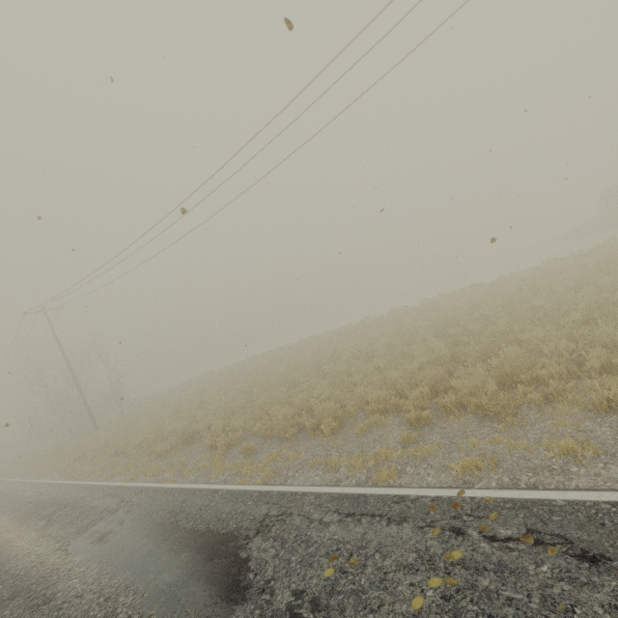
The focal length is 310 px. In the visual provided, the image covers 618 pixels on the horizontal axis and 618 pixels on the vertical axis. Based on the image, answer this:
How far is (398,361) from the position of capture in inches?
461

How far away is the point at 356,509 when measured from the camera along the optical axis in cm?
509

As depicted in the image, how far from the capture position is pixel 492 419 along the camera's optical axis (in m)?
6.25

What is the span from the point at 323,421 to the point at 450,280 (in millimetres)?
29368

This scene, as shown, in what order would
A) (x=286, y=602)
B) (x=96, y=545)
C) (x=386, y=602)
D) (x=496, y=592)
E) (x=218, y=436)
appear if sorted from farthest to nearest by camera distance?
(x=218, y=436)
(x=96, y=545)
(x=286, y=602)
(x=386, y=602)
(x=496, y=592)

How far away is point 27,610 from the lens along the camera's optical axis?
19.4 ft

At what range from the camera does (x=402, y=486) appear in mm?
5375

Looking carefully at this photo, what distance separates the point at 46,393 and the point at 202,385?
13.1 meters

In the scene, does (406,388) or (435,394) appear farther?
(406,388)

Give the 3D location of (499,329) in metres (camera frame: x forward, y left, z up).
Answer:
(10.18, -6.28, -0.68)

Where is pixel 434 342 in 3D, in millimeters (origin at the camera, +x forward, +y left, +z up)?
(11438, -4629, -1233)

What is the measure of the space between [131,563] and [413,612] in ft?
18.6

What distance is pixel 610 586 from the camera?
278cm

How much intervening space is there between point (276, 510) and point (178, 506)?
3.34 meters

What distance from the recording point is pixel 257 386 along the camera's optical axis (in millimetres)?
17219

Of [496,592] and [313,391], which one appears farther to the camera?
[313,391]

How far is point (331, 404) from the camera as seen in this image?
366 inches

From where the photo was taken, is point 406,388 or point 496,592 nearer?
point 496,592

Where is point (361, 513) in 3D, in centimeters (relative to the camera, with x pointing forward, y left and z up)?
(495, -84, -327)

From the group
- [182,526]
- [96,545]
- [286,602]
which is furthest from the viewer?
[96,545]

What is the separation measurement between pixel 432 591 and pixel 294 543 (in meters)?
2.26

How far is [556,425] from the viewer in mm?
5352

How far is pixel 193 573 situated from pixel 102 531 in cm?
464
